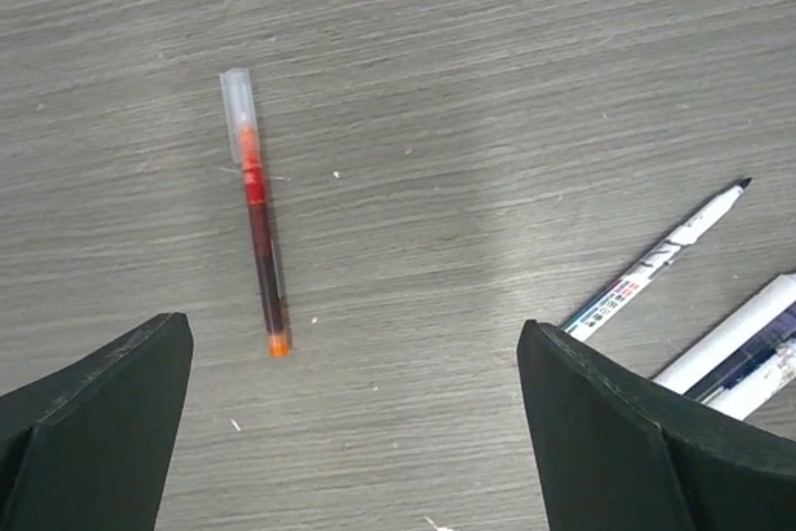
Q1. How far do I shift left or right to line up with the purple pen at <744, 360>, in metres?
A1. 0.177m to the right.

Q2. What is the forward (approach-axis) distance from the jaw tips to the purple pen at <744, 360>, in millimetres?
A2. Roughly 75mm ahead of the tips.

